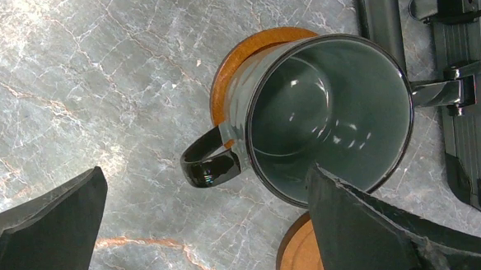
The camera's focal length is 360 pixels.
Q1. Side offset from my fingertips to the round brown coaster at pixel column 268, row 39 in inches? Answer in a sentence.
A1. Taken left-right from the claw, the round brown coaster at pixel column 268, row 39 is located 1.7 inches right.

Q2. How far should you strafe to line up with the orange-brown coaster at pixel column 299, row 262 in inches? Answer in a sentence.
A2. The sideways correction needed to align the end effector with the orange-brown coaster at pixel column 299, row 262 is 3.0 inches right.

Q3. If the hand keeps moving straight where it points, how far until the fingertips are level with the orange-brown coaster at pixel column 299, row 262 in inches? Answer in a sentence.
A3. Measured along the approach axis, the fingertips are short of the orange-brown coaster at pixel column 299, row 262 by 0.9 inches.

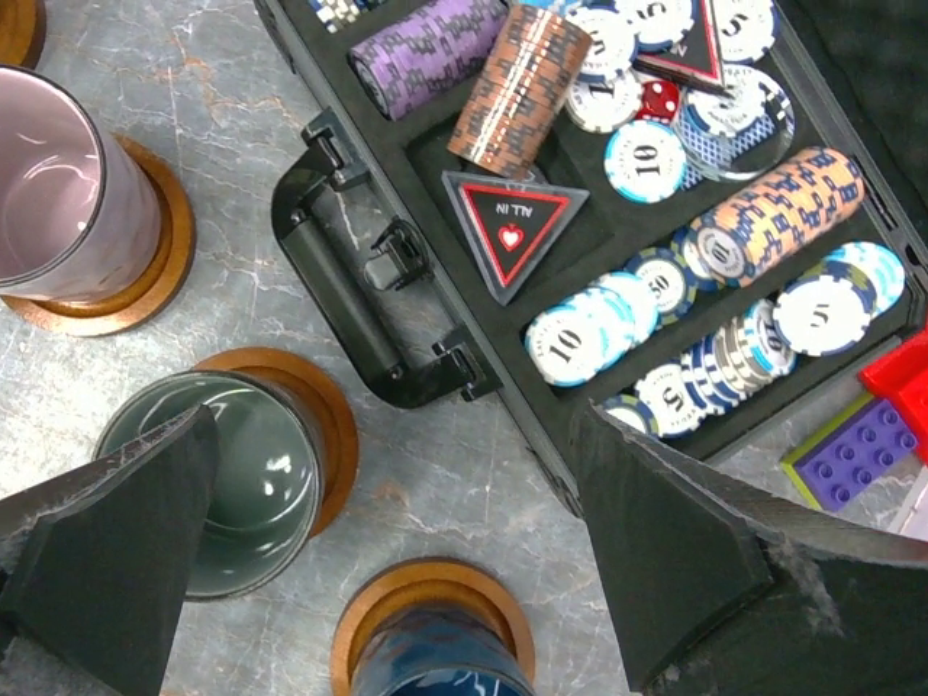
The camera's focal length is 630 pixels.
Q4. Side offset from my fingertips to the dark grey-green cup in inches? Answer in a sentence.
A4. Taken left-right from the claw, the dark grey-green cup is located 2.6 inches left.

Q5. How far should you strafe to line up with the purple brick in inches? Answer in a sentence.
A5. The sideways correction needed to align the end effector with the purple brick is 10.2 inches right.

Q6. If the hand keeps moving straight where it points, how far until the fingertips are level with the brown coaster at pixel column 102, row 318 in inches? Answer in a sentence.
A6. Measured along the approach axis, the fingertips are short of the brown coaster at pixel column 102, row 318 by 5.4 inches.

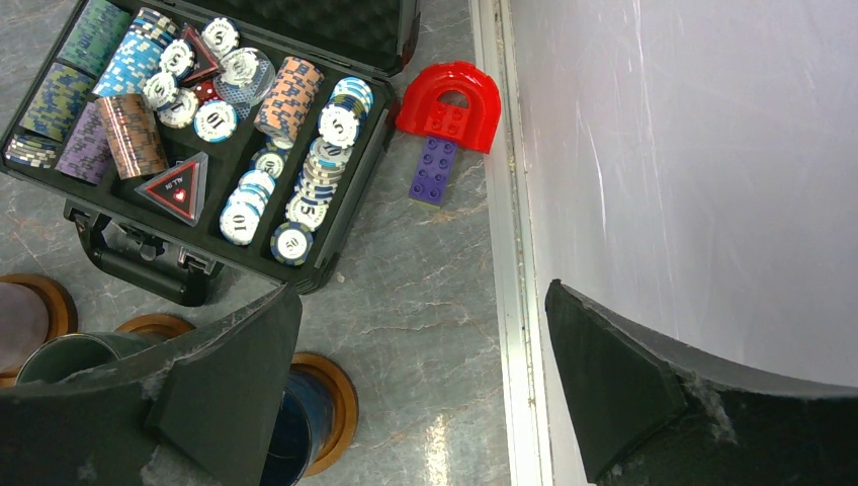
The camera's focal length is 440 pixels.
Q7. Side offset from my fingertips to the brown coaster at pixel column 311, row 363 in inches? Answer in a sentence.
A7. Taken left-right from the claw, the brown coaster at pixel column 311, row 363 is located 4.2 inches left.

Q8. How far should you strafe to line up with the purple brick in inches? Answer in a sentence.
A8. The sideways correction needed to align the end effector with the purple brick is 0.3 inches right.

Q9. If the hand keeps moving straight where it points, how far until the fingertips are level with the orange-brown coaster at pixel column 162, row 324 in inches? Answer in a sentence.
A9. Measured along the approach axis, the fingertips are short of the orange-brown coaster at pixel column 162, row 324 by 4.8 inches.

